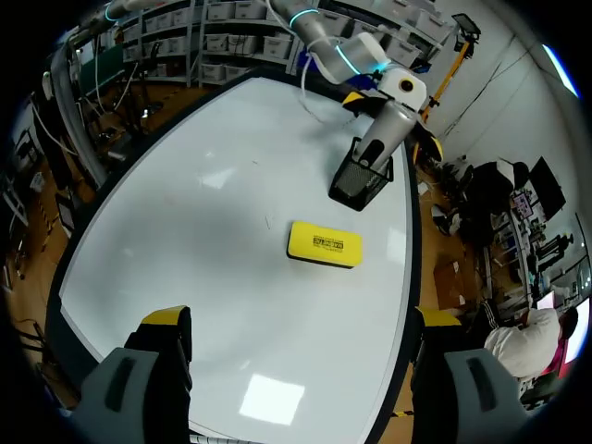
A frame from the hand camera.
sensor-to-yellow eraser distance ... 274 millimeters
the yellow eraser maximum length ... 108 millimeters
